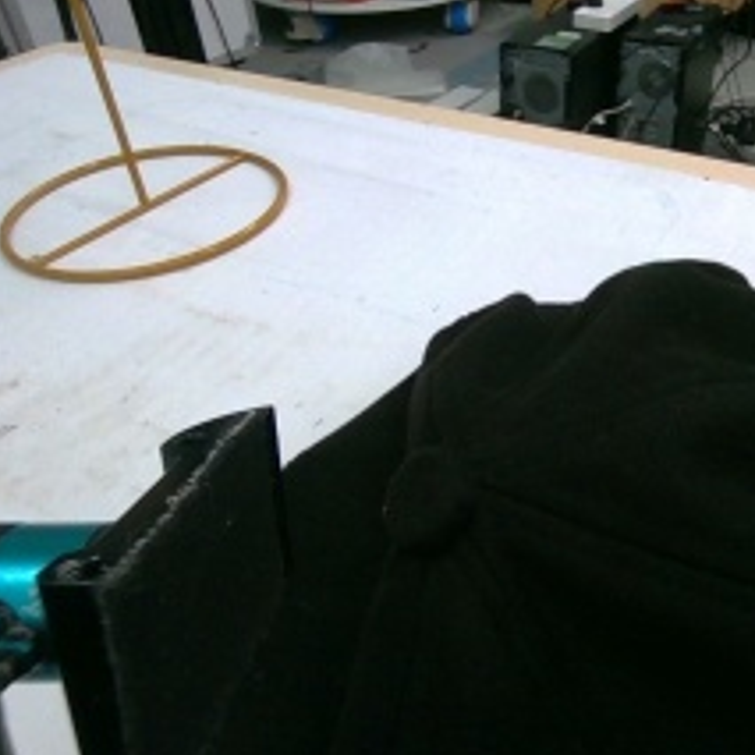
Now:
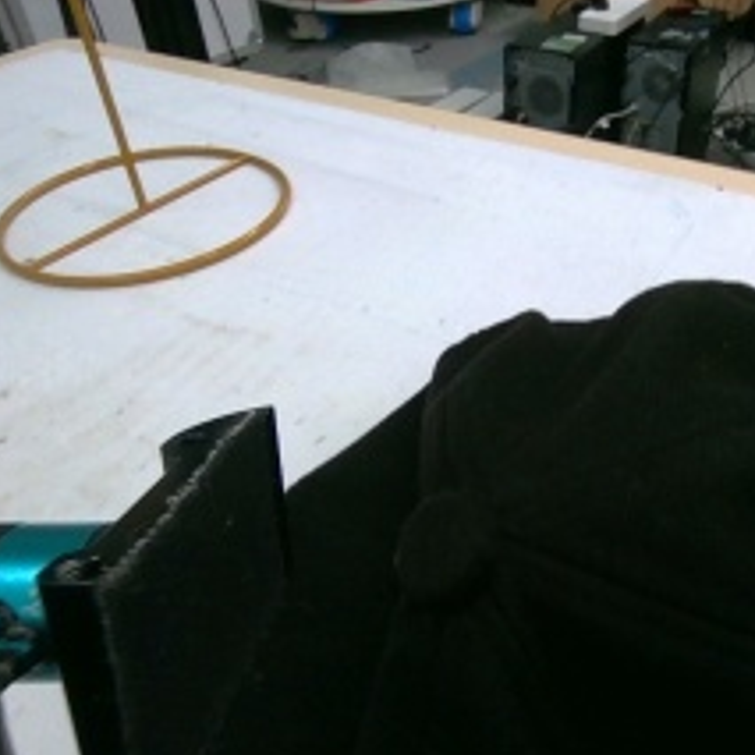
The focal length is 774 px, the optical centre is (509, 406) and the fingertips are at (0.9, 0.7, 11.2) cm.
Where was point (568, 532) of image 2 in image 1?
[543, 484]
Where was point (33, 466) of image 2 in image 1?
[43, 451]
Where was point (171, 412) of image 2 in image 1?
[175, 399]
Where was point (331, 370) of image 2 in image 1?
[328, 356]
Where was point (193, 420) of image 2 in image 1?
[194, 412]
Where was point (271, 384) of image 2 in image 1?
[270, 371]
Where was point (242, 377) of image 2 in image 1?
[243, 364]
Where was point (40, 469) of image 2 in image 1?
[50, 454]
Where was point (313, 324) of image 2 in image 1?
[311, 313]
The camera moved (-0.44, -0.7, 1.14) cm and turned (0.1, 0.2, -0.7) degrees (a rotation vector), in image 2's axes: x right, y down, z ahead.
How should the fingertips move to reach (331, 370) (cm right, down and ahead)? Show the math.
In image 1: (328, 356)
Lens distortion: small
Corrected for the turn = (328, 356) rotated by (-0.1, -0.2, 0.7) degrees = (326, 355)
Disparity in y = 355 - 370 = -15 px
Pixels from centre = 355 - 406 = -51 px
Depth = (focal length * move down - pixels from centre * move ahead) / disparity = (774 * (-0.7) - (-51) * 1.14) / (-15) = (-541.8 - (-58.14)) / (-15) = -483.66 / (-15) = 32.2 cm
Right of the camera = (x - centre x) * depth / focal length = (331 - 509) * 32.2 / 774 = -7.4 cm
Down from the camera = (y - centre y) * depth / focal length = (370 - 406) * 32.2 / 774 = -1.5 cm
From the fingertips = (right, down, depth) - fingertips = (-7.4, -1.5, 32.2) - (0.9, 0.7, 11.2) = (-8.3, -2.2, 21.0) cm
Would closing now pinch that exact spot? no
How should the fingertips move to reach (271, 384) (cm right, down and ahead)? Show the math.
In image 1: (270, 371)
Lens distortion: small
Corrected for the turn = (270, 371) rotated by (-0.1, -0.2, 0.7) degrees = (267, 369)
Disparity in y = 369 - 384 = -15 px
Pixels from centre = 369 - 406 = -37 px
Depth = (focal length * move down - pixels from centre * move ahead) / disparity = (774 * (-0.7) - (-37) * 1.14) / (-15) = (-541.8 - (-42.18)) / (-15) = -499.62 / (-15) = 33.3 cm
Right of the camera = (x - centre x) * depth / focal length = (271 - 509) * 33.3 / 774 = -10.2 cm
Down from the camera = (y - centre y) * depth / focal length = (384 - 406) * 33.3 / 774 = -0.9 cm
From the fingertips = (right, down, depth) - fingertips = (-10.2, -0.9, 33.3) - (0.9, 0.7, 11.2) = (-11.1, -1.6, 22.1) cm
Would closing now pinch that exact spot? no
